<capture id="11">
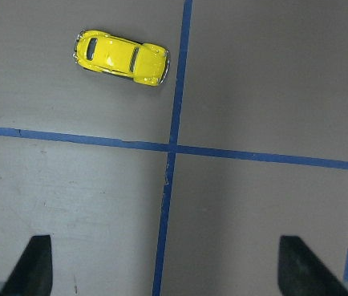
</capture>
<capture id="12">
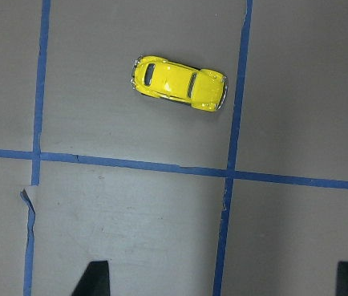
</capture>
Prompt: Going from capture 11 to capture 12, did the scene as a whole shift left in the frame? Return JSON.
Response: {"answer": "no"}

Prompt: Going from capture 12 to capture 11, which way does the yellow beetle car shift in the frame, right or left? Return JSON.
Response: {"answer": "left"}

